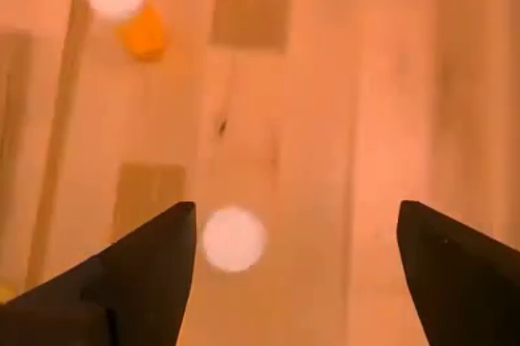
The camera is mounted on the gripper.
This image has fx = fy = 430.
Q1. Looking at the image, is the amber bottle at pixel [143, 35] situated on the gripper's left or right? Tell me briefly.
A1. I'm going with left.

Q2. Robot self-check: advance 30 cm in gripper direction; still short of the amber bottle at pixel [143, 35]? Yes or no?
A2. No

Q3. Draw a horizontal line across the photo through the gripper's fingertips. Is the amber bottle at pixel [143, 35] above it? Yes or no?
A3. Yes.

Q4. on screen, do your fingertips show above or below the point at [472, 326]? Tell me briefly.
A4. The fingertips appear above the point at [472, 326] in the photo.

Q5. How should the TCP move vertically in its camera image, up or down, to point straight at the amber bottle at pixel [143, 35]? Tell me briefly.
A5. Go up to aim at the amber bottle at pixel [143, 35].

